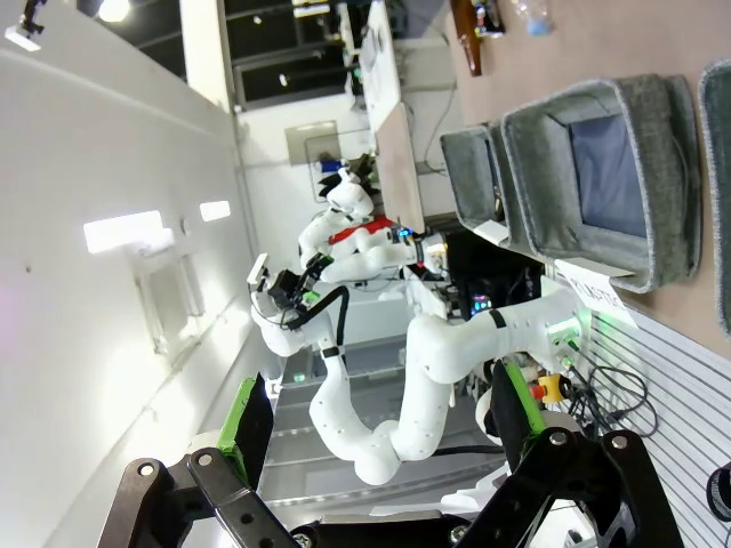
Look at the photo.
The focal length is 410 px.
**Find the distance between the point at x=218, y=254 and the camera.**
421.9 cm

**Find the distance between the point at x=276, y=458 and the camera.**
409.2 cm

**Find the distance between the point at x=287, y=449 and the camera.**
424.2 cm

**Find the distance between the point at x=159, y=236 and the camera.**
282.1 cm

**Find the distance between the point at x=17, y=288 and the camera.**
128.2 cm

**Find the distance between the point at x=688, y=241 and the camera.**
34.3 cm

